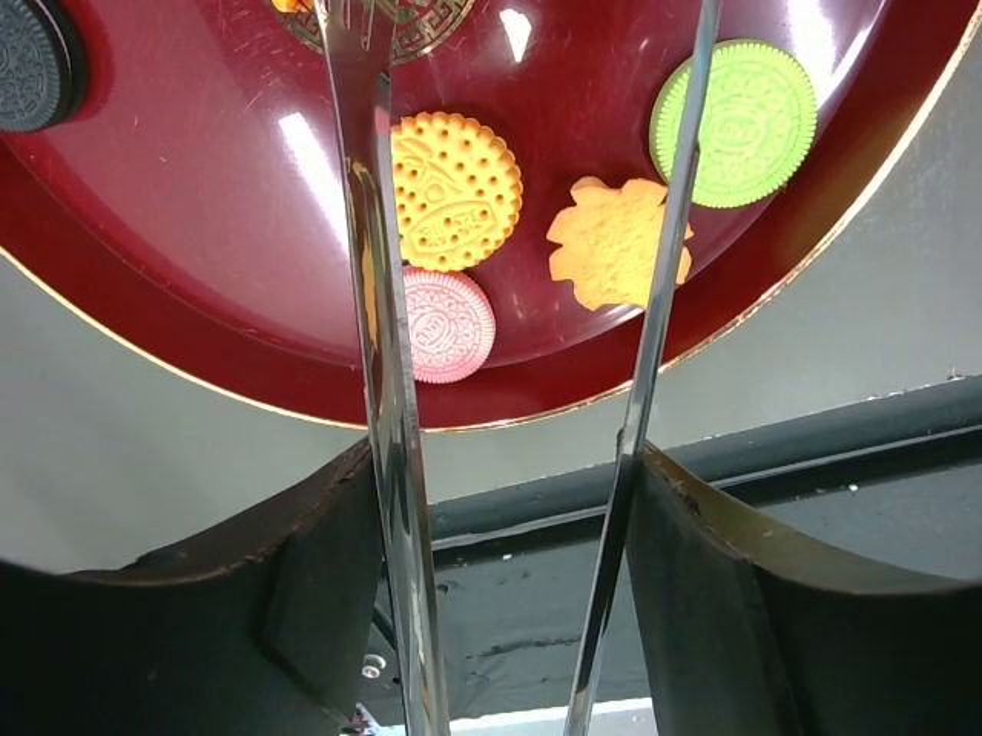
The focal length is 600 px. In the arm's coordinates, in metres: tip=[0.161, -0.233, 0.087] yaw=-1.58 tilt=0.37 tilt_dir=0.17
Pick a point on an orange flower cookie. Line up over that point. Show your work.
Orange flower cookie: pixel (458, 177)
Where the gripper would land: (519, 323)
Error right in the image: about -0.017 m
Error up in the image: about 0.054 m
Image right, in the arm's axes = (cos(yaw), sin(yaw)) = (cos(-1.58), sin(-1.58)) = (-0.009, -1.000)
Image up, in the arm's axes = (-sin(yaw), cos(yaw)) = (1.000, -0.009)
Move = error right * image right + error up * image up = -0.017 * (-0.009, -1.000) + 0.054 * (1.000, -0.009) = (0.054, 0.017) m
Goal = tip + move = (0.161, -0.233) + (0.054, 0.017) = (0.215, -0.216) m
Length of the move = sqrt(0.054^2 + 0.017^2) = 0.057 m
Lined up before the move (within 0.02 m)? 0.057 >= 0.02, so no
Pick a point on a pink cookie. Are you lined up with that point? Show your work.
Pink cookie: pixel (451, 318)
Where the gripper would land: (519, 323)
Error right in the image: about -0.023 m
Error up in the image: about 0.005 m
Image right, in the arm's axes = (cos(yaw), sin(yaw)) = (cos(-1.58), sin(-1.58)) = (-0.009, -1.000)
Image up, in the arm's axes = (-sin(yaw), cos(yaw)) = (1.000, -0.009)
Move = error right * image right + error up * image up = -0.023 * (-0.009, -1.000) + 0.005 * (1.000, -0.009) = (0.005, 0.023) m
Goal = tip + move = (0.161, -0.233) + (0.005, 0.023) = (0.166, -0.210) m
Length of the move = sqrt(0.005^2 + 0.023^2) = 0.024 m
Lined up (within 0.02 m)? 0.024 >= 0.02, so no
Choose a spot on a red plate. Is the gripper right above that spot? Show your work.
Red plate: pixel (178, 213)
Where the gripper would land: (519, 323)
Error right in the image: about -0.117 m
Error up in the image: about 0.039 m
Image right, in the arm's axes = (cos(yaw), sin(yaw)) = (cos(-1.58), sin(-1.58)) = (-0.009, -1.000)
Image up, in the arm's axes = (-sin(yaw), cos(yaw)) = (1.000, -0.009)
Move = error right * image right + error up * image up = -0.117 * (-0.009, -1.000) + 0.039 * (1.000, -0.009) = (0.040, 0.117) m
Goal = tip + move = (0.161, -0.233) + (0.040, 0.117) = (0.201, -0.116) m
Length of the move = sqrt(0.040^2 + 0.117^2) = 0.124 m
Lined up (within 0.02 m)? 0.124 >= 0.02, so no
